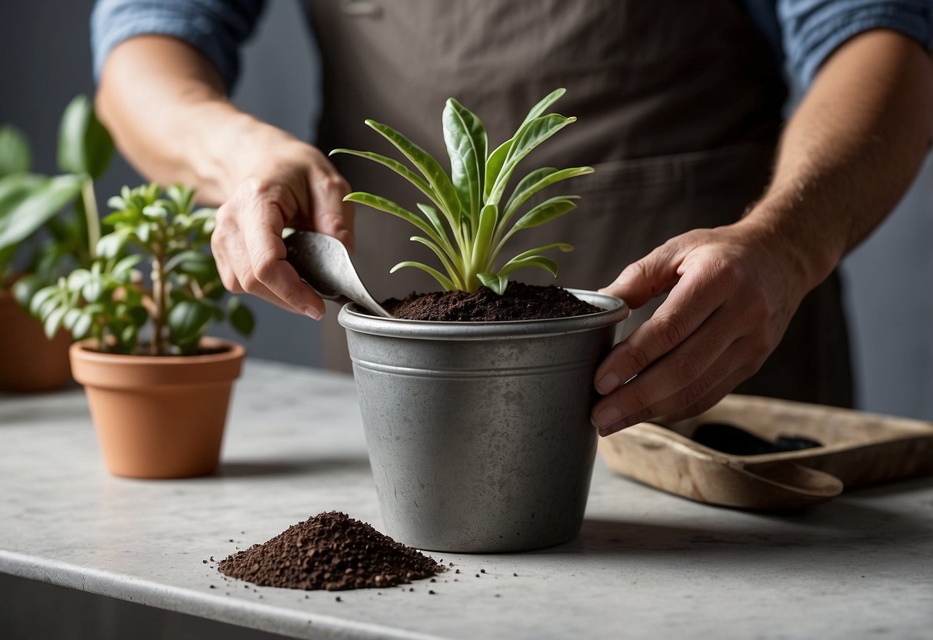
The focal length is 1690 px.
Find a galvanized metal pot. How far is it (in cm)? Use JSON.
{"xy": [481, 424], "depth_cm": 95.4}
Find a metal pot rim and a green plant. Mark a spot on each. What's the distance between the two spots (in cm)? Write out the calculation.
Metal pot rim: pixel (488, 328), depth ≈ 93.2 cm
Green plant: pixel (477, 195), depth ≈ 99.7 cm
Difference across the image ≈ 7.8 cm
Depth difference = 99.7 - 93.2 = 6.5 cm
Straight-line distance = √(difference across the image² + depth difference²) = √(7.8² + 6.5²) = 10.2 cm
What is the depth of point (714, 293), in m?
0.992
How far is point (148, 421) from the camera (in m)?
1.153
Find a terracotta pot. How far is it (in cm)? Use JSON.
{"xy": [158, 407], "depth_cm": 115.2}
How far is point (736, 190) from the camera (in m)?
1.427
